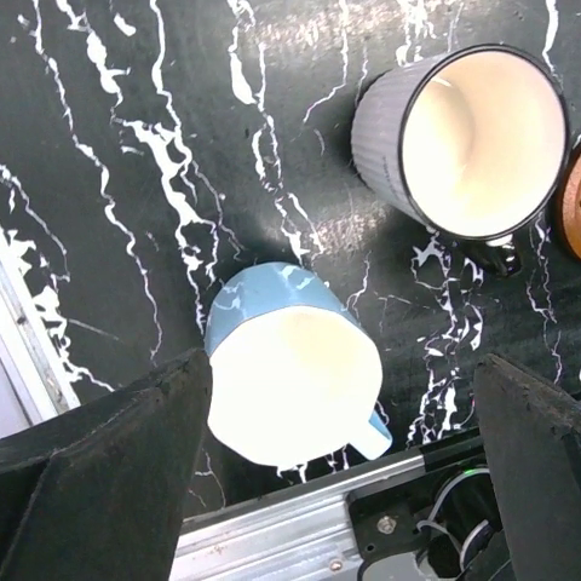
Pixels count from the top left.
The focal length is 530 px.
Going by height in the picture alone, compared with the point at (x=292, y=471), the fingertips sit higher.
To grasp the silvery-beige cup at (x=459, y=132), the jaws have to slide right.
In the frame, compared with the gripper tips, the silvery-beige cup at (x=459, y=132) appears higher.
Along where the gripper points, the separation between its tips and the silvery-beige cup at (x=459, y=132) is 20.7 cm.
